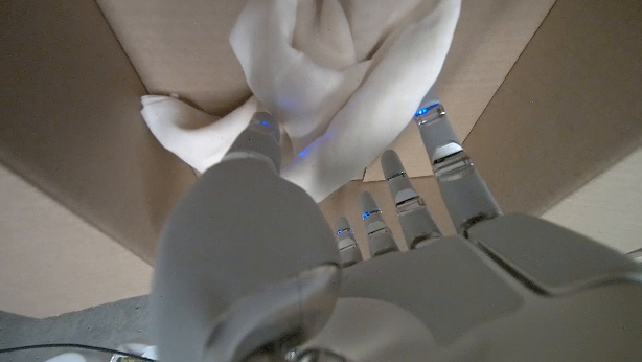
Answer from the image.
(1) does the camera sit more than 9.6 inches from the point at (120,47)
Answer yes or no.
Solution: no
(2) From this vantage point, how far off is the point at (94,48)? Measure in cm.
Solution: 13.0 centimeters
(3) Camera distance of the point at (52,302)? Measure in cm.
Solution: 15.8 centimeters
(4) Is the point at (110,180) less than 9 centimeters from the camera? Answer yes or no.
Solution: no
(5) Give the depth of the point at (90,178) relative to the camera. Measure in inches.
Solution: 4.6 inches
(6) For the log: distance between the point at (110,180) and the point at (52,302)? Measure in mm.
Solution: 106 millimeters
